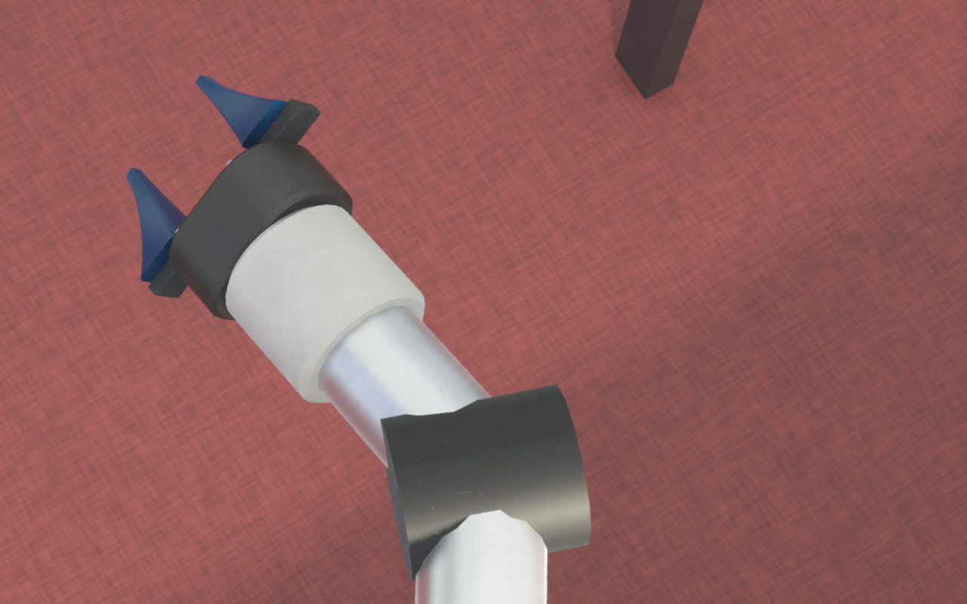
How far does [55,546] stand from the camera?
1.76 m

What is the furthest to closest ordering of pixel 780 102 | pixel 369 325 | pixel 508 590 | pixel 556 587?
pixel 780 102
pixel 556 587
pixel 369 325
pixel 508 590

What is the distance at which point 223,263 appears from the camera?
30.79 inches

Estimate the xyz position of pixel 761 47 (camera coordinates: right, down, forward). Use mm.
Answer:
(259, -238, 1938)

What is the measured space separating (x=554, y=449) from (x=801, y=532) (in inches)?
43.96

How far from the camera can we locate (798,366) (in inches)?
72.75

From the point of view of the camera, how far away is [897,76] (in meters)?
1.94

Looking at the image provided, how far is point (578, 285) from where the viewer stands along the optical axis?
6.098 ft

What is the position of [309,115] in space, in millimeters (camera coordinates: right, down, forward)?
(-67, -72, 802)

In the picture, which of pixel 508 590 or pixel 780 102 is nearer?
pixel 508 590

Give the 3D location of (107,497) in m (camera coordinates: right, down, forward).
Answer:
(-0.322, 0.168, 1.778)

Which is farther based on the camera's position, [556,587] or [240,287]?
[556,587]

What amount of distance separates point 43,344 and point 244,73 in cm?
30.9

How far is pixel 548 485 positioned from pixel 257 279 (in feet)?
0.45

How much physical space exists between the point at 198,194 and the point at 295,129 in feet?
3.54

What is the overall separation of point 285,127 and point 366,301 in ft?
0.28

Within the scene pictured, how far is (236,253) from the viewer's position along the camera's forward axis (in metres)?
0.78

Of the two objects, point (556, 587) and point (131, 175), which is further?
point (556, 587)

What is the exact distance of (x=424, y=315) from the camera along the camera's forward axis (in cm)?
184.2

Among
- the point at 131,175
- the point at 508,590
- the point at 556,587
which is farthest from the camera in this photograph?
the point at 556,587

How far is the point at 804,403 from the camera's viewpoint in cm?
183.8

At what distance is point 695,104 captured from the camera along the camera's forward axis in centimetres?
191.7

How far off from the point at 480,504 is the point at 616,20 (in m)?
1.27
